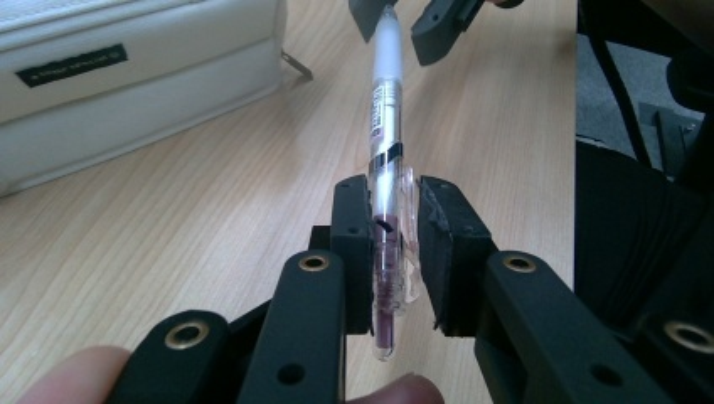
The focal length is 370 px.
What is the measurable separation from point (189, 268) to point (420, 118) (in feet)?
0.554

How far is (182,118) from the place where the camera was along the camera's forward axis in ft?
0.735

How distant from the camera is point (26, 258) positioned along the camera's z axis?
0.587 feet

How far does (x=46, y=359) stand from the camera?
0.154 m

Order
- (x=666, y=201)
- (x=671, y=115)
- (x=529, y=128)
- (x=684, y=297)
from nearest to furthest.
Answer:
(x=529, y=128)
(x=684, y=297)
(x=666, y=201)
(x=671, y=115)

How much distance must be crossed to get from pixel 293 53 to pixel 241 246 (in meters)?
0.168

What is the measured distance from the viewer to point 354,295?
0.075m

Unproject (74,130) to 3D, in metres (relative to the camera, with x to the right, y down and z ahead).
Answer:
(-0.147, -0.038, 0.189)

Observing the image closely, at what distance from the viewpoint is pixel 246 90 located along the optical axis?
0.777ft

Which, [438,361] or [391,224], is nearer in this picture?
[391,224]

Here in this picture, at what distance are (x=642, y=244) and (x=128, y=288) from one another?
14.43 inches

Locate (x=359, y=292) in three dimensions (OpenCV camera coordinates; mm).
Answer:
(0, 18, 75)

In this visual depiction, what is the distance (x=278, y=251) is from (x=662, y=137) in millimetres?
1312

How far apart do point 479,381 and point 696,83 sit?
354mm

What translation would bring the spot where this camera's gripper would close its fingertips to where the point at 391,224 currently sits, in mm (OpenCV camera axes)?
(0, -1, -15)

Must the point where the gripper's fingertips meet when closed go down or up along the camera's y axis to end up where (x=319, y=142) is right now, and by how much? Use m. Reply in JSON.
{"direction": "up", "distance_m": 0.045}

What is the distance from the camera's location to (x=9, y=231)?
0.613ft

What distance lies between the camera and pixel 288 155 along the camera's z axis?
0.224 meters

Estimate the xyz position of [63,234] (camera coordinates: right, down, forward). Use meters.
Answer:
(-0.152, 0.017, 0.187)

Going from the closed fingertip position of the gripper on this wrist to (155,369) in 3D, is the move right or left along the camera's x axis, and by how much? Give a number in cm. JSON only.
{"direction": "left", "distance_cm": 3.8}

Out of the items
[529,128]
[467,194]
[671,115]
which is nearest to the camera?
[467,194]

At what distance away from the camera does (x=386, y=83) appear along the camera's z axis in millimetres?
125

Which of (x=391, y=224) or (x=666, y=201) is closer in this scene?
(x=391, y=224)

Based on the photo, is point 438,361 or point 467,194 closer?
point 438,361

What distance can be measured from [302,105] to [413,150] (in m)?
0.082

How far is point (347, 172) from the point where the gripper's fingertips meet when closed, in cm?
11.0

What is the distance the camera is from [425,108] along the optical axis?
0.254 m
